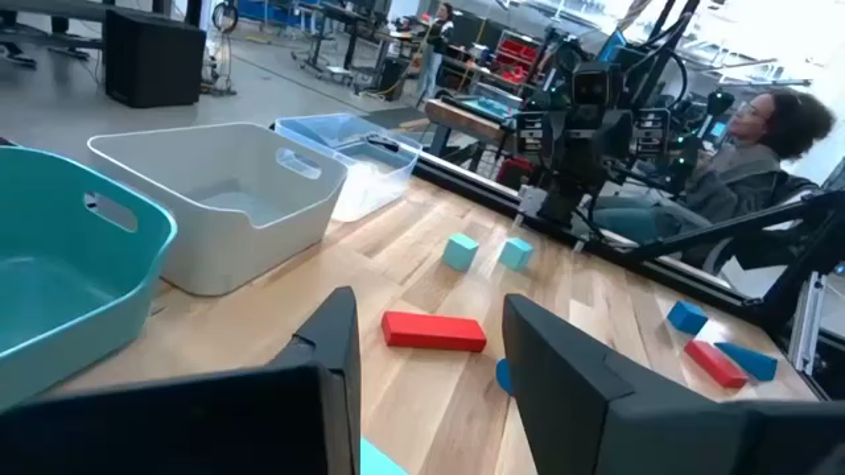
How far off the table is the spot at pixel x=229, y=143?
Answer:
57 mm.
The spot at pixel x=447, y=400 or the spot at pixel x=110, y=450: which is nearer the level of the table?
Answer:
The spot at pixel x=447, y=400.
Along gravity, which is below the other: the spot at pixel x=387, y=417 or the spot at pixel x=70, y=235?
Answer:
The spot at pixel x=387, y=417.
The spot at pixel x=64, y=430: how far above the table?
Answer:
185 mm.
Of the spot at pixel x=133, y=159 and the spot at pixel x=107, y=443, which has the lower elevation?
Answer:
The spot at pixel x=133, y=159.
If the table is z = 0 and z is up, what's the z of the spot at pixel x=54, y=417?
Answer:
186 mm.
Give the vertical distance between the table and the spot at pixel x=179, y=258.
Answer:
29 mm.
